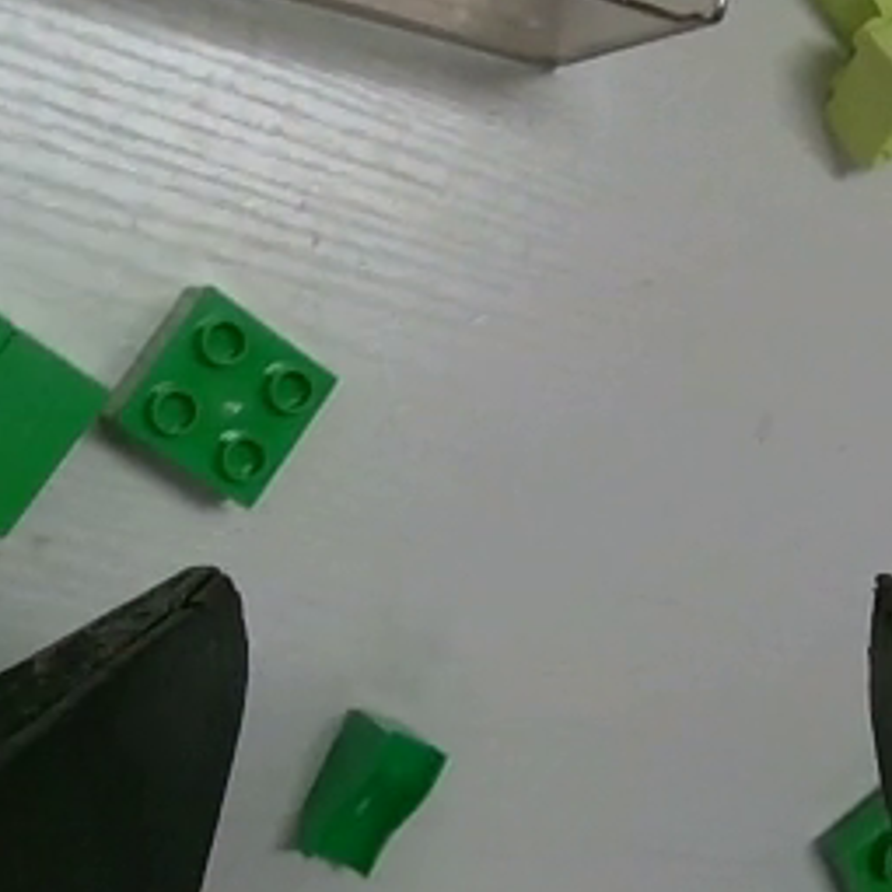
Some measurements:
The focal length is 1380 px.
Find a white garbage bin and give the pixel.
I'd need a view that shows the white garbage bin, and this one doesn't.
Can you estimate how wide the square four-stud green brick at 225,390 actually is?
The width across the square four-stud green brick at 225,390 works out to 34 mm.
